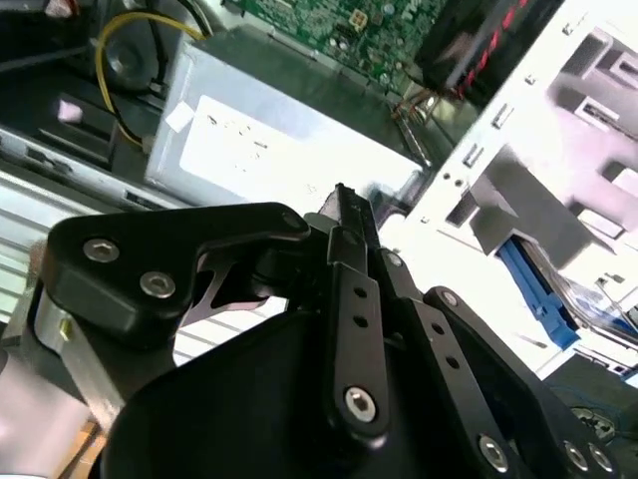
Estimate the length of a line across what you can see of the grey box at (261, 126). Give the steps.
True size ≈ 13.3 cm
Edges: (167, 99), (415, 171)
Size in pixels = √((415 − 167)² + (171 − 99)²) = 258 px
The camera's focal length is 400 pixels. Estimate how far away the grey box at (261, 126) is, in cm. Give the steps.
Distance from the camera = focal length × true size ÷ size in pixels = 400 × 13.3 ÷ 258 = 20.6 cm
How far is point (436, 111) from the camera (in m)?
0.28
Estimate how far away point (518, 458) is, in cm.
6.7
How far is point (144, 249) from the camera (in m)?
0.08
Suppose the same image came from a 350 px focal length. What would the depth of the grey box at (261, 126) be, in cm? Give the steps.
Distance from the camera = focal length × true size ÷ size in pixels = 350 × 13.3 ÷ 258 = 18.0 cm
